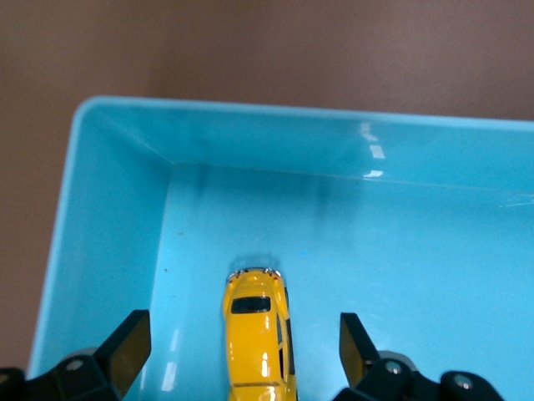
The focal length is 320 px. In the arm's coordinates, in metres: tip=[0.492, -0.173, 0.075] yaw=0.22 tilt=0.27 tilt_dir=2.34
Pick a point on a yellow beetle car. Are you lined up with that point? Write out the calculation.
Yellow beetle car: at (257, 334)
Going straight down, the gripper lands at: (263, 300)
Gap right in the image ≈ -0.003 m
Gap up in the image ≈ -0.022 m
Image right, in the arm's axes = (cos(yaw), sin(yaw)) = (cos(0.22), sin(0.22)) = (0.976, 0.218)
Image up, in the arm's axes = (-sin(yaw), cos(yaw)) = (-0.218, 0.976)
Move = gap right × image right + gap up × image up = -0.003 × (0.976, 0.218) + (-0.022) × (-0.218, 0.976) = (0.002, -0.022) m
New position = tip + move = (0.492, -0.173) + (0.002, -0.022) = (0.494, -0.195) m
Distance to move = √(0.002² + (-0.022)²) = 0.022 m
Lined up (within 0.02 m)? 0.022 ≥ 0.02, so no
